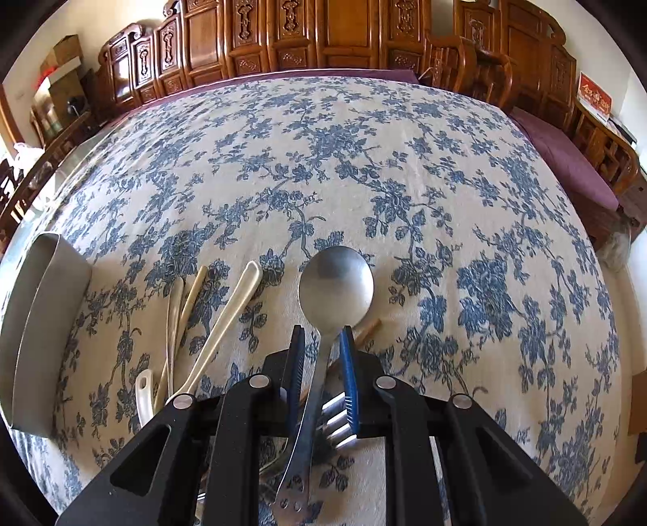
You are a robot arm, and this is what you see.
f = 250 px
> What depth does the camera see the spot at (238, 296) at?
6.0 inches.
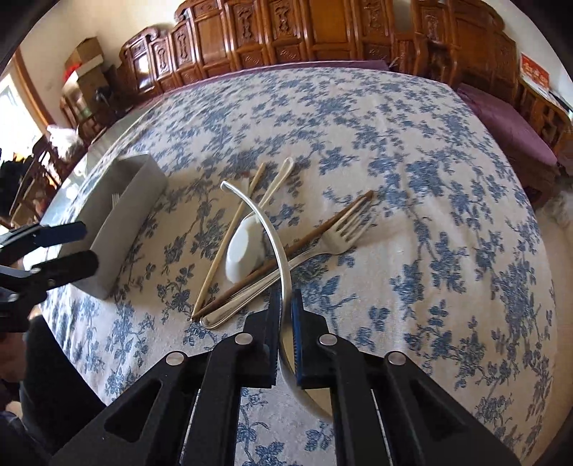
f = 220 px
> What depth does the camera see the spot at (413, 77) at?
15.6 inches.
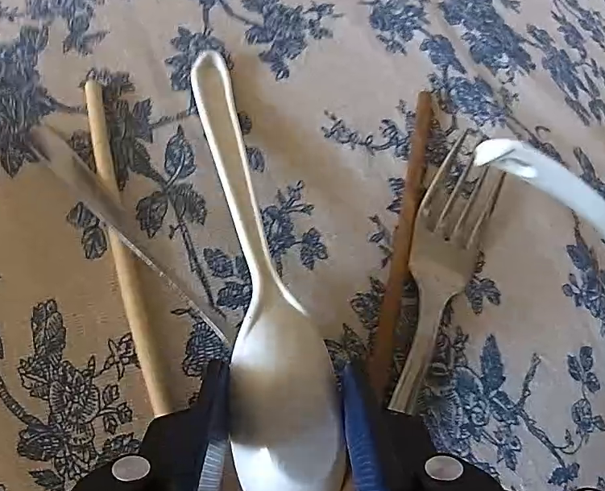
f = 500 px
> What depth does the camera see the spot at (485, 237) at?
6.8 inches.
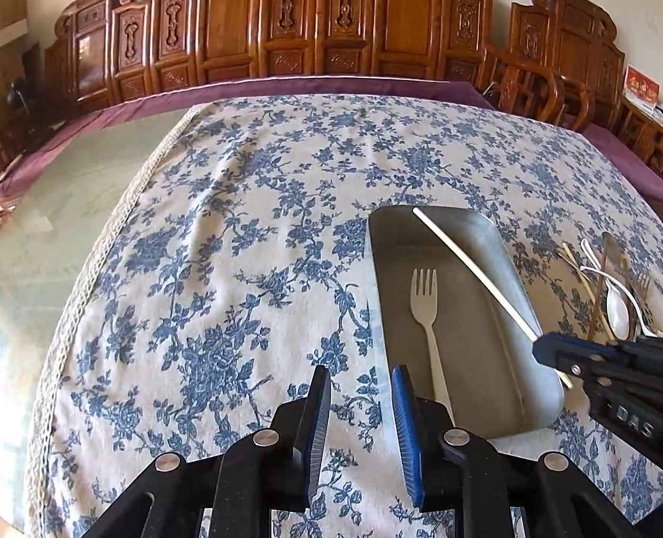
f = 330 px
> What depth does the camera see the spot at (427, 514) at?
6.5 inches.
